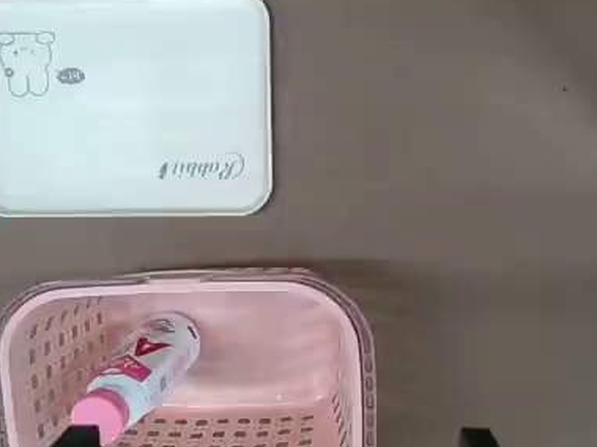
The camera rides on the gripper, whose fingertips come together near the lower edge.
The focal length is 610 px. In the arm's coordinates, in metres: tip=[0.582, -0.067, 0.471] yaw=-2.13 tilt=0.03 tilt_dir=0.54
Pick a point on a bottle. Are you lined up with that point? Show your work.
Bottle: at (137, 372)
Going straight down, the gripper lands at: (327, 235)
Gap right in the picture ≈ -0.150 m
Gap up in the picture ≈ -0.095 m
Picture right, in the arm's axes = (cos(yaw), sin(yaw)) = (cos(-2.13), sin(-2.13)) = (-0.531, -0.848)
Picture up, in the arm's axes = (-sin(yaw), cos(yaw)) = (0.848, -0.531)
Move = gap right × picture right + gap up × picture up = -0.150 × (-0.531, -0.848) + (-0.095) × (0.848, -0.531) = (-0.001, 0.178) m
New position = tip + move = (0.582, -0.067) + (-0.001, 0.178) = (0.581, 0.111) m
Length of the move = √((-0.001)² + 0.178²) = 0.178 m
Lined up (within 0.02 m)? 0.178 ≥ 0.02, so no
